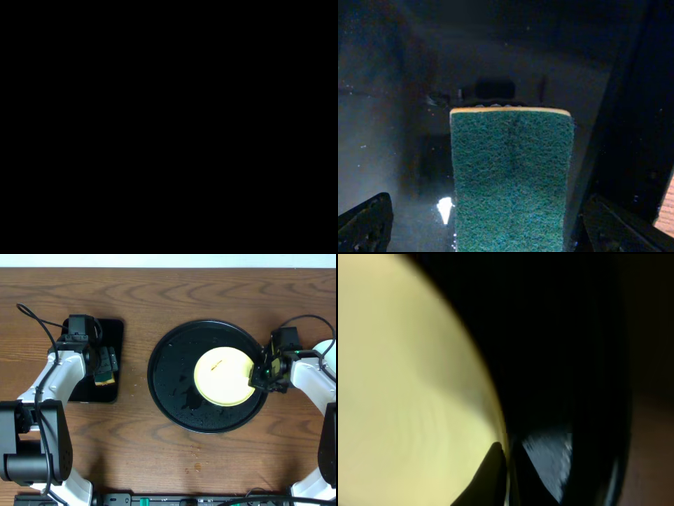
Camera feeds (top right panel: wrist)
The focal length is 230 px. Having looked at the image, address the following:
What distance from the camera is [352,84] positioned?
117 millimetres

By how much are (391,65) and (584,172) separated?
12.5cm

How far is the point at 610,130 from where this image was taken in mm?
134

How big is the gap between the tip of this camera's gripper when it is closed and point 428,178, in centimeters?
4.9

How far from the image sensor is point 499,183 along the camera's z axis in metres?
0.097

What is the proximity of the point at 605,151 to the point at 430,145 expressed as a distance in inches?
3.91

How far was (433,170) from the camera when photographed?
0.416 ft

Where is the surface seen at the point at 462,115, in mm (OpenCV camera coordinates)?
(-18, -4, 92)

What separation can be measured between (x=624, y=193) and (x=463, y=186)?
78 mm

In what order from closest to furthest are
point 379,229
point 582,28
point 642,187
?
point 379,229 < point 642,187 < point 582,28

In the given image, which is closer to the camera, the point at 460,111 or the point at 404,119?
the point at 460,111

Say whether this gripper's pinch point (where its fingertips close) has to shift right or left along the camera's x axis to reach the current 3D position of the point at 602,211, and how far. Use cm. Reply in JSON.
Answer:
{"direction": "right", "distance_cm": 4.3}

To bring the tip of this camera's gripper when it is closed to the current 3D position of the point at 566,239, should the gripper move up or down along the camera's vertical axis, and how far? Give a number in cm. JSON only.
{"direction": "down", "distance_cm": 3.5}

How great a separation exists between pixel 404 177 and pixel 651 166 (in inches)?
4.87

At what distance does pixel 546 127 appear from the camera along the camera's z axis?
0.092 m

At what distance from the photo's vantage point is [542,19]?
0.124 metres

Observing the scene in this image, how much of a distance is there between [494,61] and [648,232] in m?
0.098

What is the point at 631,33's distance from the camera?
0.425ft

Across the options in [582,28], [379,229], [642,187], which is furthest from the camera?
[582,28]

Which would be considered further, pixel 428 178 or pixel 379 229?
pixel 428 178

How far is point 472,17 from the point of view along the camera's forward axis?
120 millimetres

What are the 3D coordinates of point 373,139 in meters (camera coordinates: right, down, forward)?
(-0.074, 0.008, 0.121)

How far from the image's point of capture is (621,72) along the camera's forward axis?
132mm

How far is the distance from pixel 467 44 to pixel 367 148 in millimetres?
80

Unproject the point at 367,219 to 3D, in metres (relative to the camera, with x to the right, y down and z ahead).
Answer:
(-0.047, 0.032, 0.073)

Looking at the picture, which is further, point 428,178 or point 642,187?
point 428,178

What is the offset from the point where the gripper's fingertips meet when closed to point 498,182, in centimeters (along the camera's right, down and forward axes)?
(0.5, -1.0, 0.3)
